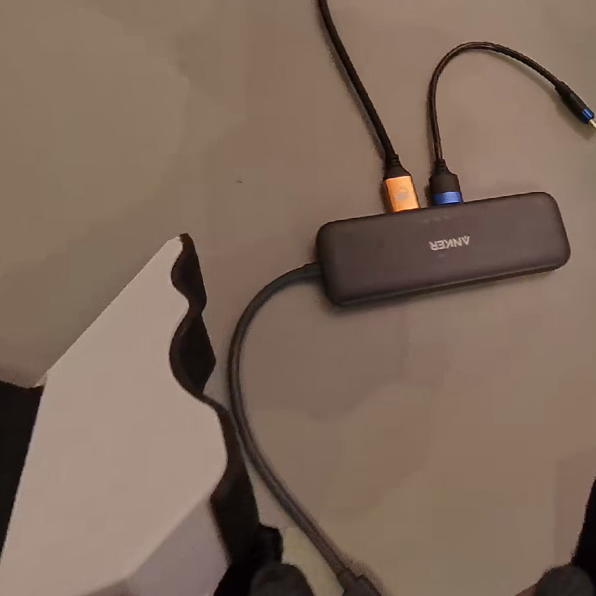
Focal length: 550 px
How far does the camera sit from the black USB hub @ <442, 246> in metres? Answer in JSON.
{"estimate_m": 0.25}
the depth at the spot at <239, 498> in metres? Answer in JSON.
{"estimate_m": 0.08}
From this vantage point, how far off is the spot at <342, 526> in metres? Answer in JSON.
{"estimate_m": 0.23}
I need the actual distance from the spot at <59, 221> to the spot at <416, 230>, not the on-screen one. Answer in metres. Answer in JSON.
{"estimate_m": 0.16}
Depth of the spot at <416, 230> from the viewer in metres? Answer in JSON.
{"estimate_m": 0.25}
